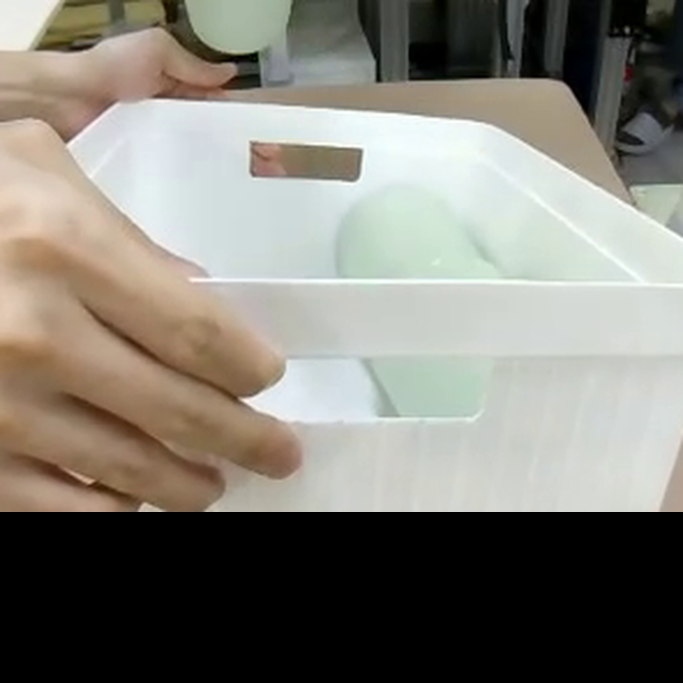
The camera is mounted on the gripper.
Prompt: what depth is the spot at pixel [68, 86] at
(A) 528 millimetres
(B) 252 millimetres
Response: (A)

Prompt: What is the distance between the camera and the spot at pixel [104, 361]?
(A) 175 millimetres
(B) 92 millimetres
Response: (A)

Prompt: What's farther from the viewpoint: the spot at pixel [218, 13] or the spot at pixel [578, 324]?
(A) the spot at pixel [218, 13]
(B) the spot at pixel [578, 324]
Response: (A)

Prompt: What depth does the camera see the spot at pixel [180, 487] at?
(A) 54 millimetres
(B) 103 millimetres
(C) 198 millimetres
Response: (C)

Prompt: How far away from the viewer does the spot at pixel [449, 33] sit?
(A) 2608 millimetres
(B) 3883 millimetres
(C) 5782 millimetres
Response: (A)

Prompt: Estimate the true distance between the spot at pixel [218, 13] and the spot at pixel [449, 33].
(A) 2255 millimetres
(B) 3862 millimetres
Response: (A)

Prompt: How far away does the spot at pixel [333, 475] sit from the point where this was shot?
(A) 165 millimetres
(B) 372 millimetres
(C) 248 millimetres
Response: (C)

